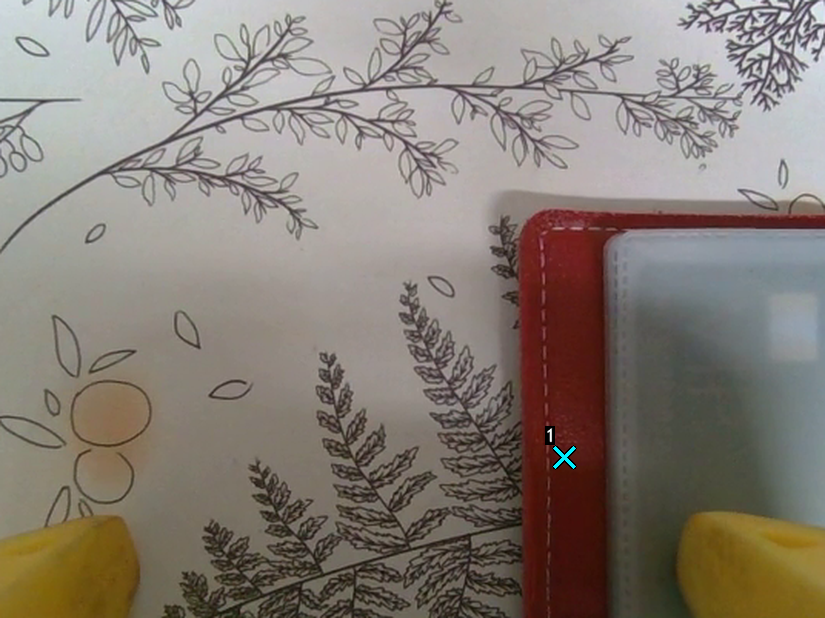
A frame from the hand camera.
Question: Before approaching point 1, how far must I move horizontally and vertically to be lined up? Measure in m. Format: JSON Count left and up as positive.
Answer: {"left_m": -0.022, "up_m": 0.010}

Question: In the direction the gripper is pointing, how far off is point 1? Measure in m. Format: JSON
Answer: {"estimate_m": 0.007}

